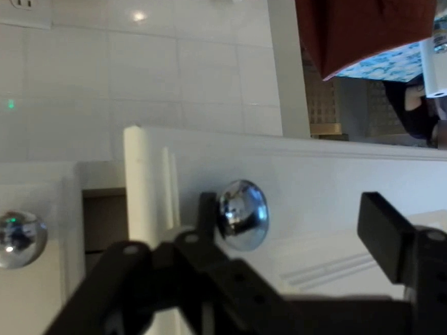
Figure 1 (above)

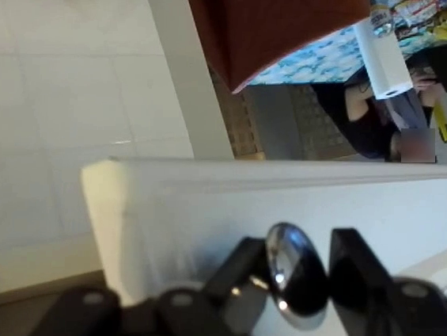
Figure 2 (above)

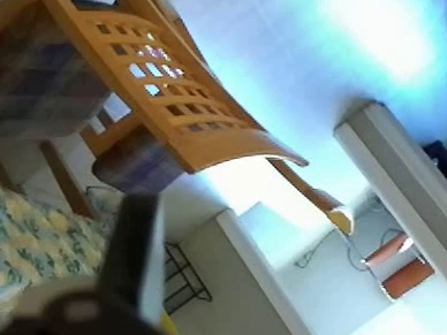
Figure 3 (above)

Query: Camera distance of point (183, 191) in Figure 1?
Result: 161 millimetres
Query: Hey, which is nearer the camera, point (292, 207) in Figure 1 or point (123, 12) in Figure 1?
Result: point (292, 207) in Figure 1
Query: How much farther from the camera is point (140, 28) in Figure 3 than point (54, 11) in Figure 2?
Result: 1343 millimetres
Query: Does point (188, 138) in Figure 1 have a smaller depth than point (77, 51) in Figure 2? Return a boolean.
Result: true
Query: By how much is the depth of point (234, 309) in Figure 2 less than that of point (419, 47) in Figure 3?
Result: 4504 millimetres
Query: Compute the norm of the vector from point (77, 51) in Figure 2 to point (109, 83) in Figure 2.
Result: 53 millimetres
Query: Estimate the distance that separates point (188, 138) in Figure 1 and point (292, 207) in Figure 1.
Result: 70 millimetres
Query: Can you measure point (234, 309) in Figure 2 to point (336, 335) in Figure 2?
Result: 89 millimetres
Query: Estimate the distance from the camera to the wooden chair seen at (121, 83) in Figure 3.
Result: 1721 millimetres
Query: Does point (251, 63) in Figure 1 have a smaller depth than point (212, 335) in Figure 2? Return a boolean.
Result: false
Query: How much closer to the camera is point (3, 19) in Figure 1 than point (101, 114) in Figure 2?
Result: 161 millimetres
